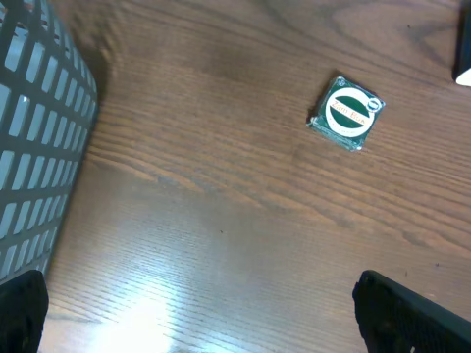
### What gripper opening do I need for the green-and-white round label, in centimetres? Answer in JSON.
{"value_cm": 5.6}

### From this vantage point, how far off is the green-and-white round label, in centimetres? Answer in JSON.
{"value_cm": 35.7}

